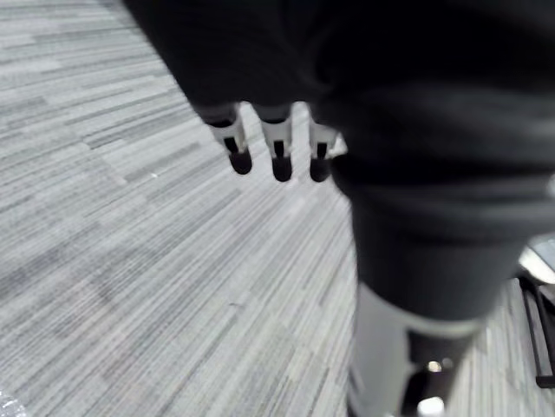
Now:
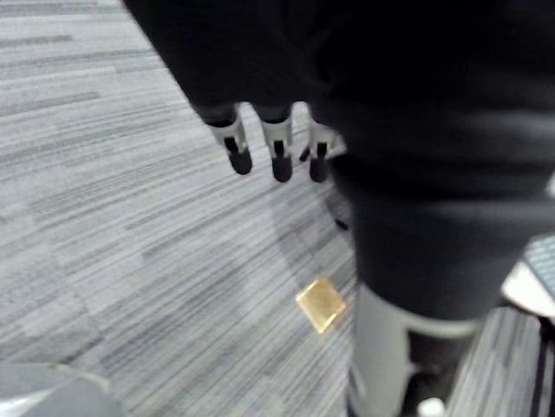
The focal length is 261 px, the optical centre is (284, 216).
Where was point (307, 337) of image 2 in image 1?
hidden
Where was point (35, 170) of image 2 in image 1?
[91, 249]
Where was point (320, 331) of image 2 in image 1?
hidden
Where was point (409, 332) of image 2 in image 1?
on the gripper
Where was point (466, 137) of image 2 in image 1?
on the gripper
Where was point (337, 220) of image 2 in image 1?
hidden
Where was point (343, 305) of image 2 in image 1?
hidden
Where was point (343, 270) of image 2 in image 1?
hidden
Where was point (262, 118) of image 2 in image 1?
on the gripper
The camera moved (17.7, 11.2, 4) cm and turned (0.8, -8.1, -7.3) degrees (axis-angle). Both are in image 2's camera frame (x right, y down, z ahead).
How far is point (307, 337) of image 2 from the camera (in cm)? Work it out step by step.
Same point in image 1: hidden, so can't triangulate
Estimated depth ≈ 59.2 cm
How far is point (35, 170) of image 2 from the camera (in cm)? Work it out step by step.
Same point in image 1: (91, 249)
Lens distortion: small
With the camera's turn undone = (91, 249) rotated by (-0.8, 8.1, 7.3) degrees = (140, 229)
Disparity in x = 140 - 35 = 105 px
Pixels from centre = 140 - 284 = -144 px
Depth = (focal length × move right - pixels from centre × move ahead) / disparity = (261 × 17.7 - (-144) × 4) / 105 = (4619.7 - (-576)) / 105 = 5195.7 / 105 = 49.5 cm
